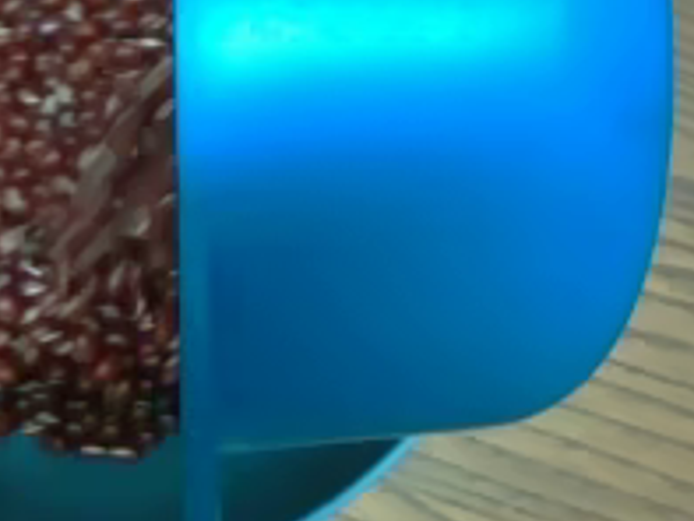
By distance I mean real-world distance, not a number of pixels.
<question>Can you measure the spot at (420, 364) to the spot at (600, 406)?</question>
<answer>approx. 8.7 in</answer>
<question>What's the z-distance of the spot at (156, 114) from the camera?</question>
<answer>approx. 9.9 in</answer>
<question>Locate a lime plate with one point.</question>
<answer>not in frame</answer>
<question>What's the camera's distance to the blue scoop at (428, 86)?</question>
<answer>approx. 3.8 in</answer>
